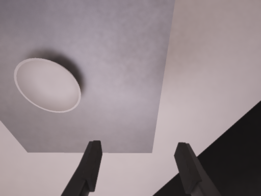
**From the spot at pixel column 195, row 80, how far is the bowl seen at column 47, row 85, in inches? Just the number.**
9.2

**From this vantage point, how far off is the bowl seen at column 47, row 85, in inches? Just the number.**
7.9

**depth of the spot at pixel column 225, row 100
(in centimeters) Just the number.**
22.1

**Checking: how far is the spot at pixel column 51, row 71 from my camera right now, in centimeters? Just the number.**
18.8

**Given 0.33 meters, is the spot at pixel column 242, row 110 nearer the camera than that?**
yes

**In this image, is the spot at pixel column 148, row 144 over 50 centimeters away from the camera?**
no

